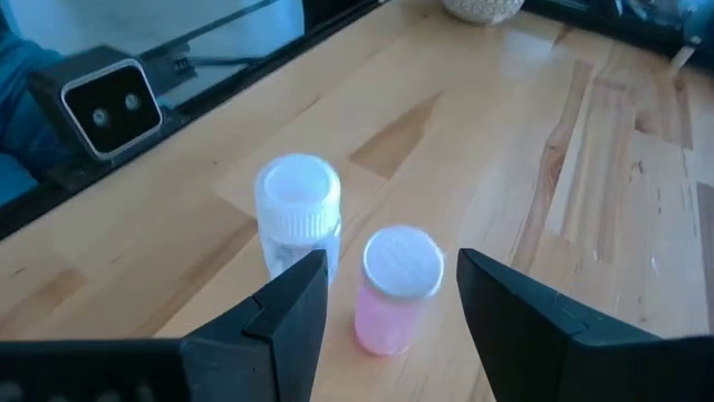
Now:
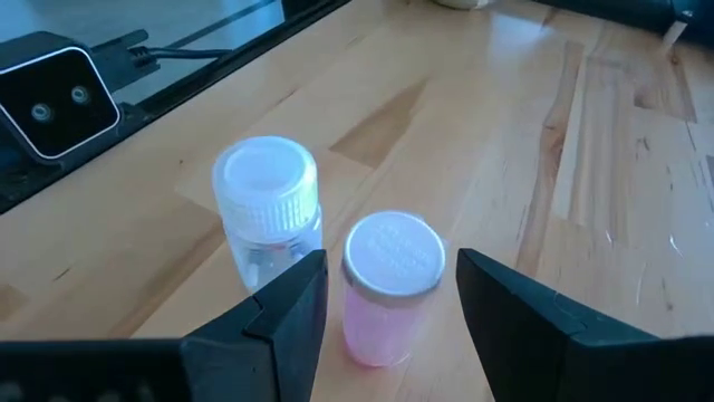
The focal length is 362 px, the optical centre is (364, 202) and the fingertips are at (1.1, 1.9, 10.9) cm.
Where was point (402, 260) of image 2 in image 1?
[408, 268]
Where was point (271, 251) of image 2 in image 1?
[298, 252]
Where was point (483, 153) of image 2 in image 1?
[487, 170]
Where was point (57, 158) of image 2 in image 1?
[109, 156]
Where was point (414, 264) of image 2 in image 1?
[418, 272]
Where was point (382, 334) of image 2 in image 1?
[387, 328]
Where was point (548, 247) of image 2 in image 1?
[538, 261]
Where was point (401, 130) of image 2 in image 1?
[413, 144]
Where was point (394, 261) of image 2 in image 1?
[401, 269]
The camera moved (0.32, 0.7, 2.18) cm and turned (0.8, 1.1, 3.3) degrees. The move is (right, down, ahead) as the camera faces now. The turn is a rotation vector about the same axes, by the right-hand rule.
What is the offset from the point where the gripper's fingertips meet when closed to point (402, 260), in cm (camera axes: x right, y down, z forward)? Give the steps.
Match in image 1: (408, 268)
Lens distortion: small, but there's too little parallax to triangulate reliably
Depth by eye ≈ 9.2 cm
Right of the camera = (x - centre x) * depth / focal length = (402 - 364) * 9.2 / 362 = 1.0 cm
Down from the camera = (y - centre y) * depth / focal length = (260 - 202) * 9.2 / 362 = 1.5 cm
Offset = (right, down, depth) - fingertips = (1.0, 1.5, 9.2) - (1.1, 1.9, 10.9) = (-0.1, -0.4, -1.7) cm
Between the fingers? yes
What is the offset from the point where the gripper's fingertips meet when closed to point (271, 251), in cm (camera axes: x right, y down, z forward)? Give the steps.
Match in image 1: (298, 252)
Lens distortion: small
Without the rotation = (298, 252) rotated by (-0.8, -1.1, -3.3) degrees = (294, 261)
Disparity in x = 294 - 271 = 23 px
Pixels from centre = 294 - 364 = -70 px
Depth = (focal length * move right - pixels from centre * move ahead) / disparity = (362 * 0.32 - (-70) * 2.18) / 23 = (115.84 - (-152.6)) / 23 = 268.44 / 23 = 11.7 cm
Right of the camera = (x - centre x) * depth / focal length = (271 - 364) * 11.7 / 362 = -3.0 cm
Down from the camera = (y - centre y) * depth / focal length = (251 - 202) * 11.7 / 362 = 1.6 cm
Offset = (right, down, depth) - fingertips = (-3.0, 1.6, 11.7) - (1.1, 1.9, 10.9) = (-4.1, -0.3, 0.8) cm
Between the fingers? maybe
